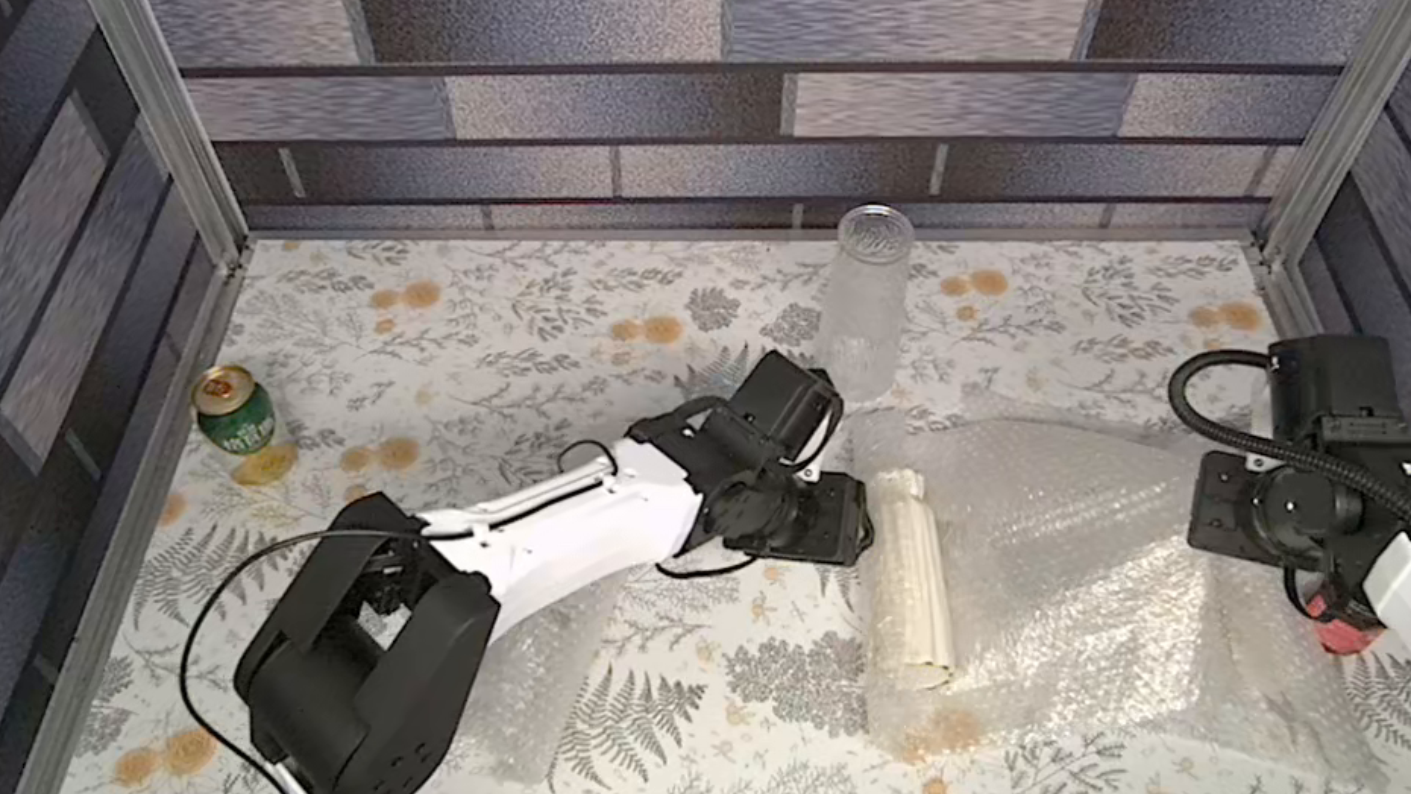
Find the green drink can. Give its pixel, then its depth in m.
(235, 412), 0.954 m
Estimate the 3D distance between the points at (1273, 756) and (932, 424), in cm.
39.2
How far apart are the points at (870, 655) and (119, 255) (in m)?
0.789
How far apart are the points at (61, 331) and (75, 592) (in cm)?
23.6
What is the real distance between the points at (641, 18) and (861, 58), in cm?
22.5
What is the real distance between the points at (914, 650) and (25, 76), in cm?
86.2
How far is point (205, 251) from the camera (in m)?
1.245
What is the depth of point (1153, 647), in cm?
84.3
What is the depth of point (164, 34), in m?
1.069
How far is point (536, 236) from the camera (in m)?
1.255
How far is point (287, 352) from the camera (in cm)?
113.6
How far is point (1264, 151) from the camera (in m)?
1.198
